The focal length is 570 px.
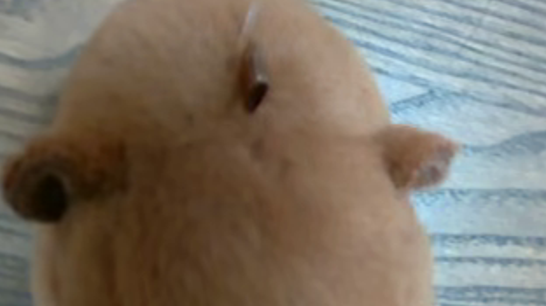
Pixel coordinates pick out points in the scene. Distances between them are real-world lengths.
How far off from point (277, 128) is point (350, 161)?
12 millimetres

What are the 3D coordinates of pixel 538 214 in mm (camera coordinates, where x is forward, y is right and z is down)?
(191, 88, 21)

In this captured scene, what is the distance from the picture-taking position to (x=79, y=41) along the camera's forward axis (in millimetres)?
172

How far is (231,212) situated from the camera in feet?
0.239

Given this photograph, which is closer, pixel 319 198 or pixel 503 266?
pixel 319 198

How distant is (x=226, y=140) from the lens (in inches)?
3.09

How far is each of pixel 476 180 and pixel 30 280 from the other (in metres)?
0.144

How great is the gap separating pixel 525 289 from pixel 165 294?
157mm

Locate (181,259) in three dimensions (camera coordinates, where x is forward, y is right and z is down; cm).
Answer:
(6.9, -1.1, 1.3)

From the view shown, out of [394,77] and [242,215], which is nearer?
[242,215]

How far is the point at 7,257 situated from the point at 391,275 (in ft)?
0.417

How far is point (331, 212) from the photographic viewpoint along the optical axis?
0.254 ft

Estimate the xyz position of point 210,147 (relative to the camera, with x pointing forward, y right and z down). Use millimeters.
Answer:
(78, -8, -1)

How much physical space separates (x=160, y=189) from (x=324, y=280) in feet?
0.080

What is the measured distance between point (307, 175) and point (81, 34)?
0.119 meters

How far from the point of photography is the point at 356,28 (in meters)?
0.187

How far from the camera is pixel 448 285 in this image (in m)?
0.184

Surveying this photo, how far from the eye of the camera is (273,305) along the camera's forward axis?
0.227 ft

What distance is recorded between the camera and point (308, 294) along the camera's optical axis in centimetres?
7.1

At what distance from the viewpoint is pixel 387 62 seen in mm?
187
